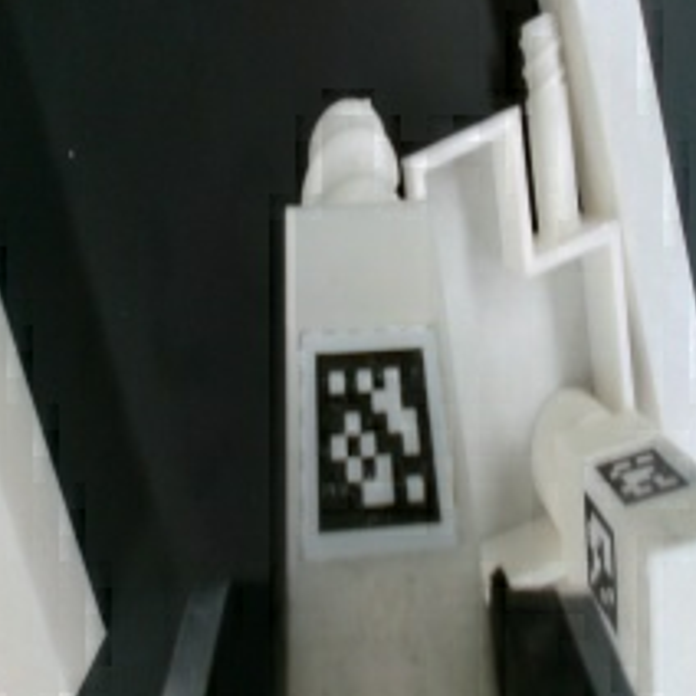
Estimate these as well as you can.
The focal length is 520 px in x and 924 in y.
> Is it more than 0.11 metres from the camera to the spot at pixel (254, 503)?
yes
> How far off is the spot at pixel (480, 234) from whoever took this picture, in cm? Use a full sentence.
From the lens, the spot at pixel (480, 234) is about 21.7 centimetres away.
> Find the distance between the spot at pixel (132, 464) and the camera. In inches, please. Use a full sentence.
From where the picture was taken, the spot at pixel (132, 464) is about 8.8 inches away.
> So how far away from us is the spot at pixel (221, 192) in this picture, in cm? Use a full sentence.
The spot at pixel (221, 192) is at a depth of 21.4 centimetres.
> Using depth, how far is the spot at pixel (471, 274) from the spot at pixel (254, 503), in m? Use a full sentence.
The spot at pixel (471, 274) and the spot at pixel (254, 503) are 0.109 metres apart.
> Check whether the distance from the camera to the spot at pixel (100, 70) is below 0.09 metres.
no
